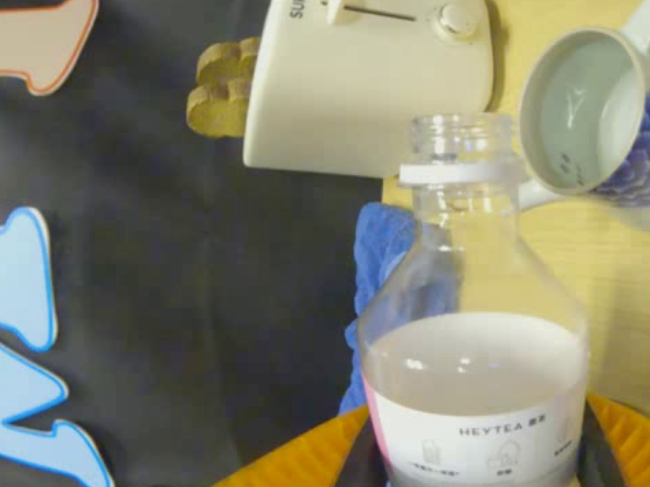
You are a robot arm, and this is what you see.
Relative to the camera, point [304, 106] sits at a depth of 11.1 in.
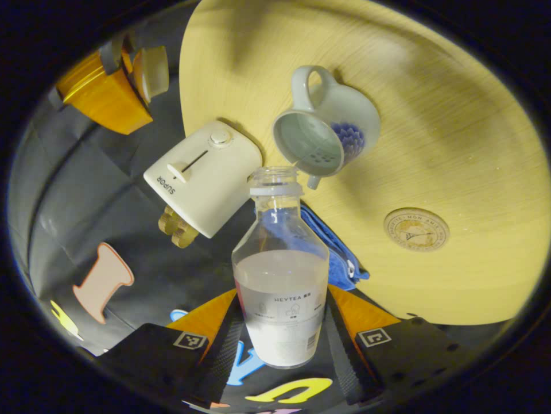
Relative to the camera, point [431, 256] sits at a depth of 8.6 in.
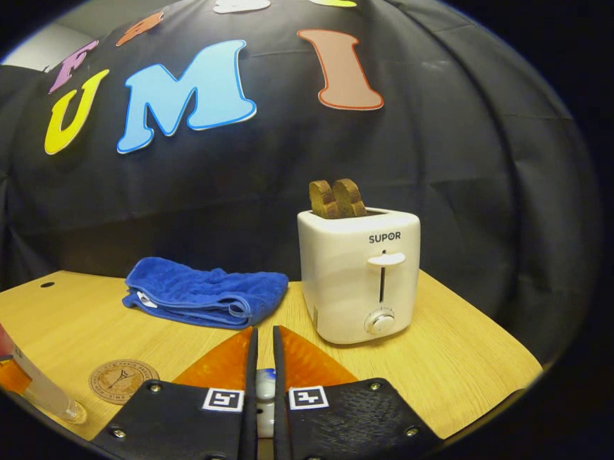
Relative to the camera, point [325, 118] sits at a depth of 16.4 in.
